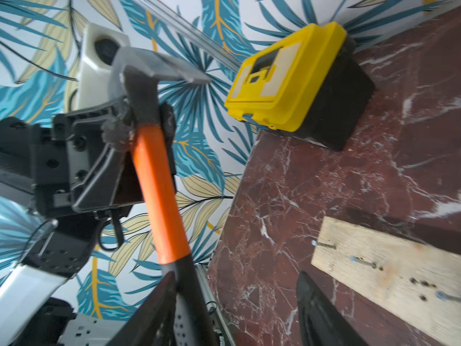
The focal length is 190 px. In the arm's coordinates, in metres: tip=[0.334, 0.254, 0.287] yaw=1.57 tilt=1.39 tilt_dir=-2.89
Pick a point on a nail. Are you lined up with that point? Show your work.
Nail: pixel (357, 260)
Going straight down, the gripper lands at: (432, 335)
Offset right in the image ≈ -0.037 m
Offset up in the image ≈ 0.079 m
Image right, in the arm's axes = (cos(yaw), sin(yaw)) = (cos(1.57), sin(1.57)) = (0.001, 1.000)
Image up, in the arm's axes = (-sin(yaw), cos(yaw)) = (-1.000, 0.001)
Move = offset right * image right + offset up * image up = -0.037 * (0.001, 1.000) + 0.079 * (-1.000, 0.001) = (-0.079, -0.037) m
Goal = tip + move = (0.334, 0.254) + (-0.079, -0.037) = (0.255, 0.217) m
Distance to move = sqrt((-0.079)^2 + (-0.037)^2) = 0.087 m
Lined up (within 0.02 m)? 0.087 >= 0.02, so no
